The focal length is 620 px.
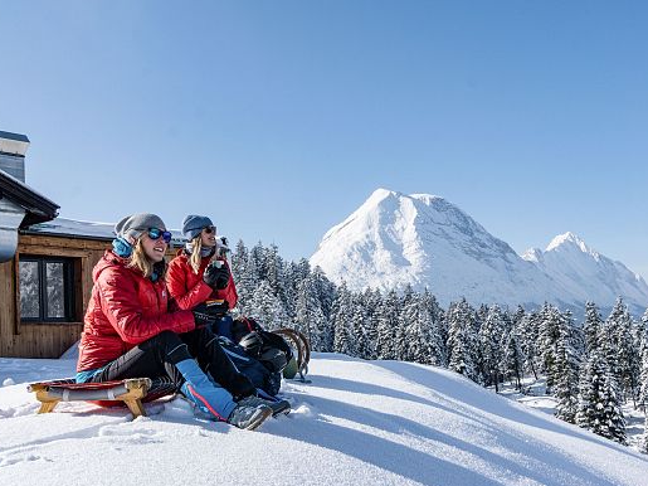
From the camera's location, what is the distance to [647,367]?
49.2 m

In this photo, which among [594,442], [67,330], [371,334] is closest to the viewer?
[594,442]

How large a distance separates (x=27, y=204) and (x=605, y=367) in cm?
3794

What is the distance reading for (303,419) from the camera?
5310 millimetres

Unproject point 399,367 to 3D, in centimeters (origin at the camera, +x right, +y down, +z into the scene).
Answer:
(147, 241, 1197)

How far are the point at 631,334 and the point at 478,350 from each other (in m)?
17.3

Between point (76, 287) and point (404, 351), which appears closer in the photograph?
point (76, 287)

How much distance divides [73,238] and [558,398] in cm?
4598

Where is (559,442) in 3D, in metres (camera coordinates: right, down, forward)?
(2.95, 2.50, 7.71)

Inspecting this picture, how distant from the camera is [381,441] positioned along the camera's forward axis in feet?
16.8

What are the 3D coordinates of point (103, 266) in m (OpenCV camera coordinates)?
(-1.83, 0.19, 5.12)

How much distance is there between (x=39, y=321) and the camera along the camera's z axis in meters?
13.9

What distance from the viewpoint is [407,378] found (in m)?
10.3

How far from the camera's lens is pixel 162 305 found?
546cm

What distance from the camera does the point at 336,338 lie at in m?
68.1

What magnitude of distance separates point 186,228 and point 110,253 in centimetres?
178

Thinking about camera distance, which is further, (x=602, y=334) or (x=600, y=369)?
(x=602, y=334)

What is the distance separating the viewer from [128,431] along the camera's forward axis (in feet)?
15.3

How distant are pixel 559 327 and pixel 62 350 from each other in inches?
2048

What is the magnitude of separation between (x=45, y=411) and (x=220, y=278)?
2011mm

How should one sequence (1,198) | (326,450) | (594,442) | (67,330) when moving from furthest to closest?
(67,330) > (1,198) > (594,442) > (326,450)

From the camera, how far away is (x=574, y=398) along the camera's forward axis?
46.7 meters

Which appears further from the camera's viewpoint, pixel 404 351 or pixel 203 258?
pixel 404 351
